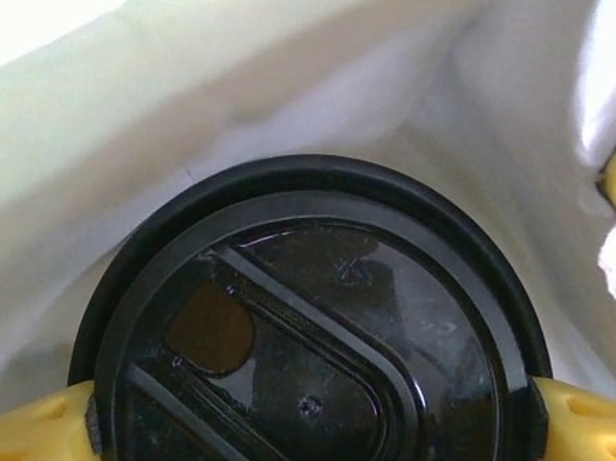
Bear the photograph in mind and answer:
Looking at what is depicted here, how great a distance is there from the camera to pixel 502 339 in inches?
3.52

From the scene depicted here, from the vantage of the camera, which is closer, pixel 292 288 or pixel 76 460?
pixel 76 460

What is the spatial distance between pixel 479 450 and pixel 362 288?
32 mm

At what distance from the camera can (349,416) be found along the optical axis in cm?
8.9

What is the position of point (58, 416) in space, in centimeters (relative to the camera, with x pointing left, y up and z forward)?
(3.7, -2.8, 8.1)

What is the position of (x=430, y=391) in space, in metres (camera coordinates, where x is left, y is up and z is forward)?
(-0.020, -0.026, 0.089)

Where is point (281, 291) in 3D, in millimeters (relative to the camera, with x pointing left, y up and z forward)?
(4, -10, 92)

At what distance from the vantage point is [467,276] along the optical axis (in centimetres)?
9.1

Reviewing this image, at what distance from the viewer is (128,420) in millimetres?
85

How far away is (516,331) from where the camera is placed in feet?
0.309

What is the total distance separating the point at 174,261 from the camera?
0.091 metres

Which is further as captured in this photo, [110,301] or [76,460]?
[110,301]

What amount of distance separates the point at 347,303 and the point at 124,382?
0.038 meters

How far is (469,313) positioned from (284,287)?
1.24 inches

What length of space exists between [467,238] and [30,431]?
75 mm

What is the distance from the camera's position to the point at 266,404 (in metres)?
0.090

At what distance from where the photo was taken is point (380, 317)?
9.2 cm

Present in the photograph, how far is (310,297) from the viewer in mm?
92

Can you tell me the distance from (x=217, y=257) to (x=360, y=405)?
3.4cm

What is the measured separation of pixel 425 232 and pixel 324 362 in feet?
0.092

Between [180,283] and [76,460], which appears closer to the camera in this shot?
[76,460]
